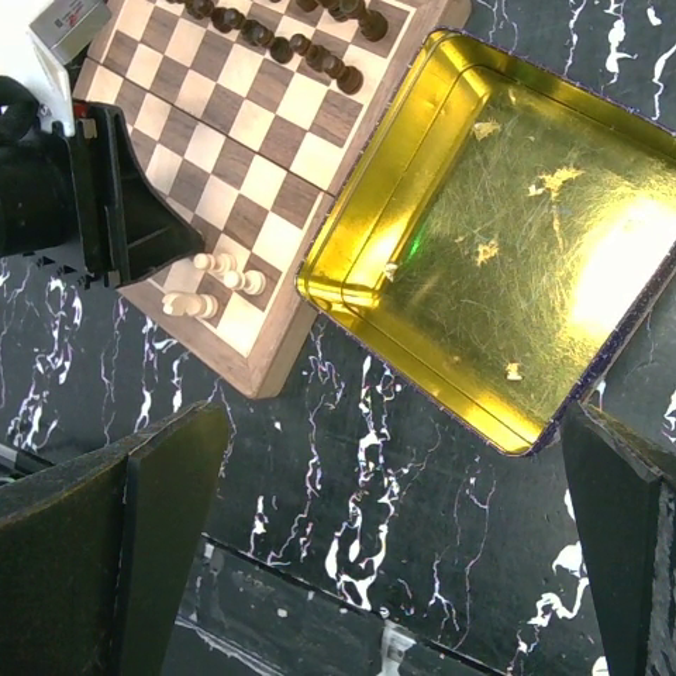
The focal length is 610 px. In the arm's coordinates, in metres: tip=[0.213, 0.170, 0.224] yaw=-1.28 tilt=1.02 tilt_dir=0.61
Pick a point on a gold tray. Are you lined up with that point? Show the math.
Gold tray: at (521, 214)
Where the gripper would land if it went straight down: (577, 399)
Offset right in the picture ≈ -0.027 m
Offset up in the picture ≈ 0.105 m
Picture right, in the arm's axes = (cos(yaw), sin(yaw)) = (cos(-1.28), sin(-1.28)) = (0.287, -0.958)
Picture up, in the arm's axes = (-sin(yaw), cos(yaw)) = (0.958, 0.287)
Move = offset right * picture right + offset up * picture up = -0.027 * (0.287, -0.958) + 0.105 * (0.958, 0.287) = (0.093, 0.056) m
New position = tip + move = (0.213, 0.170) + (0.093, 0.056) = (0.306, 0.226) m
Distance to move = sqrt(0.093^2 + 0.056^2) = 0.109 m
Lined up (within 0.02 m)? 0.109 >= 0.02, so no
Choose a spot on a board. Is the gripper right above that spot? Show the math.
Board: at (247, 127)
Where the gripper would land if it went straight down: (577, 399)
Offset right in the picture ≈ -0.208 m
Offset up in the picture ≈ 0.183 m
Picture right, in the arm's axes = (cos(yaw), sin(yaw)) = (cos(-1.28), sin(-1.28)) = (0.287, -0.958)
Picture up, in the arm's axes = (-sin(yaw), cos(yaw)) = (0.958, 0.287)
Move = offset right * picture right + offset up * picture up = -0.208 * (0.287, -0.958) + 0.183 * (0.958, 0.287) = (0.116, 0.252) m
New position = tip + move = (0.213, 0.170) + (0.116, 0.252) = (0.329, 0.422) m
Distance to move = sqrt(0.116^2 + 0.252^2) = 0.277 m
Lined up (within 0.02 m)? 0.277 >= 0.02, so no
